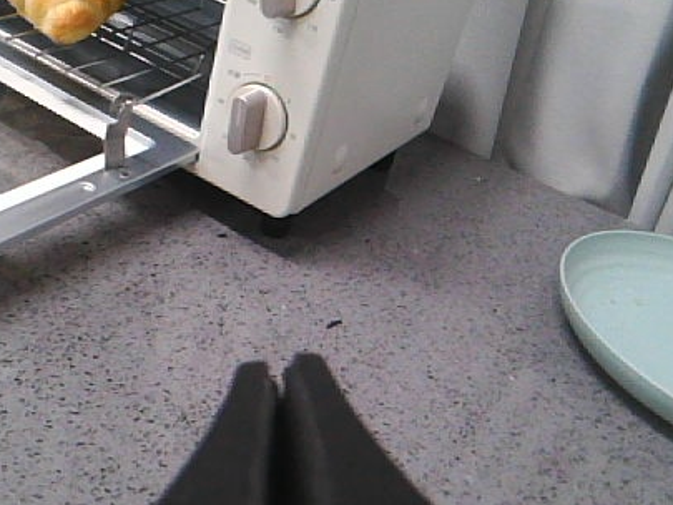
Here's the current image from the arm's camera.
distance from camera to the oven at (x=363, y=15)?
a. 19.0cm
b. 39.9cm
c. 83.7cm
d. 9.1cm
b
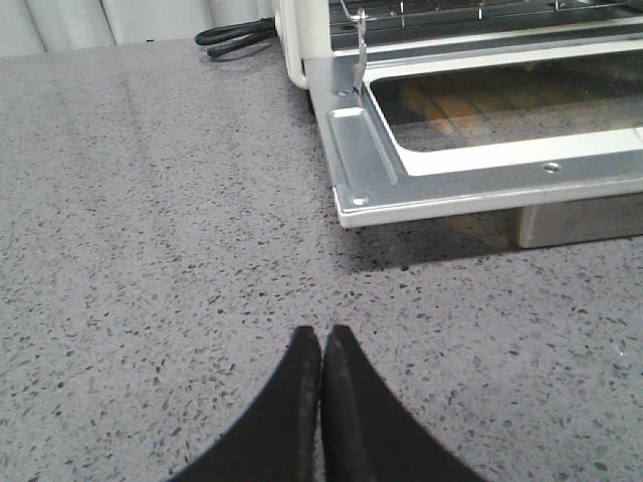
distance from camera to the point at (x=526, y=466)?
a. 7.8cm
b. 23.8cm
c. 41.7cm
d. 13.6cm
d
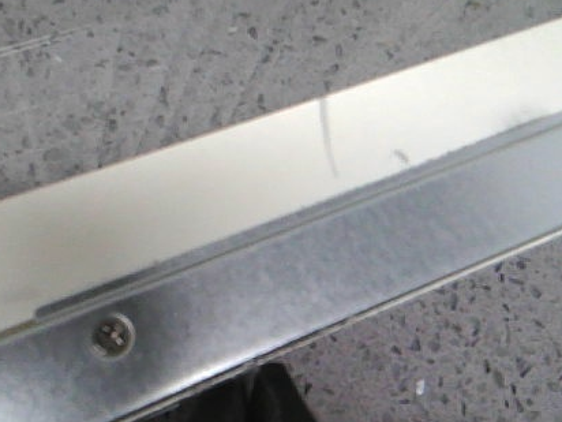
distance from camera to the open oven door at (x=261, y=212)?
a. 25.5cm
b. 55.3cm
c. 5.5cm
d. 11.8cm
d
